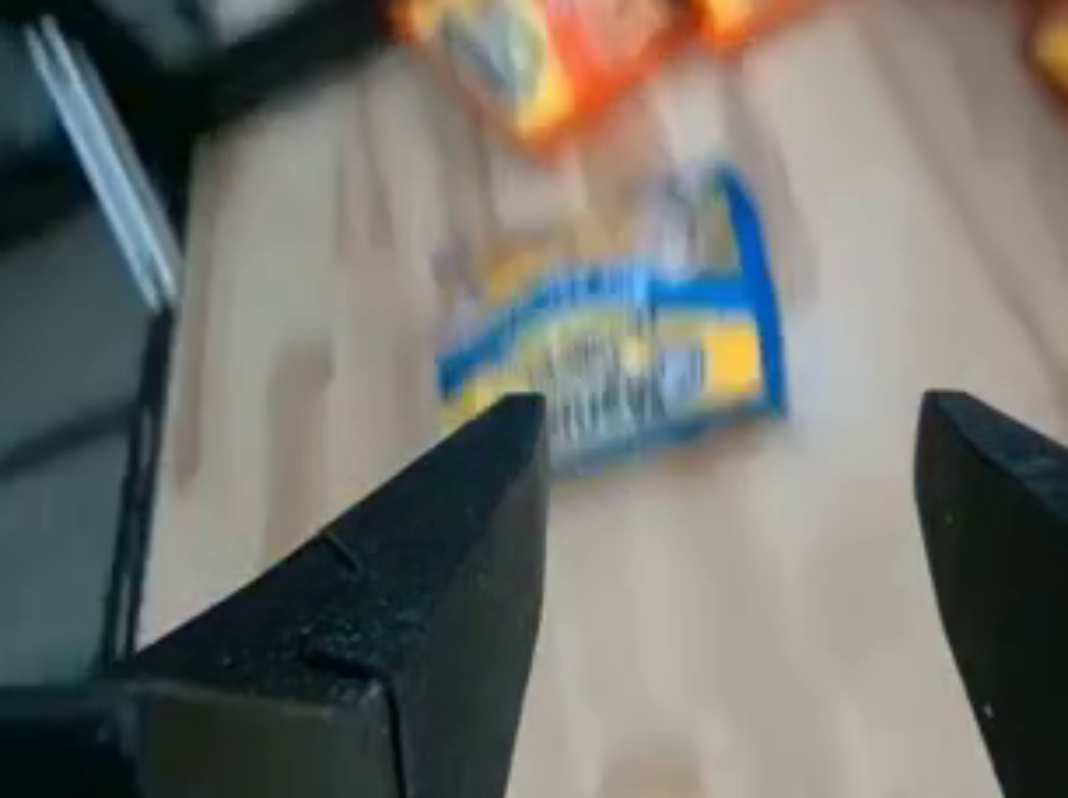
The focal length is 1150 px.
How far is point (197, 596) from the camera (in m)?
0.466
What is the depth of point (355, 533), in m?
0.076
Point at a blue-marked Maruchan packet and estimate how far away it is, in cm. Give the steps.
Position in the image: (614, 316)
Opposite edges: (439, 378), (773, 283)
Span in the image = sqrt((773 - 439)**2 + (378 - 283)**2) = 347 px
Physical span ~ 13.2 cm
Distance = focal length * physical span / span in the image = 1150 * 13.2 / 347 = 43.7 cm
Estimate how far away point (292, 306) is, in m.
0.550
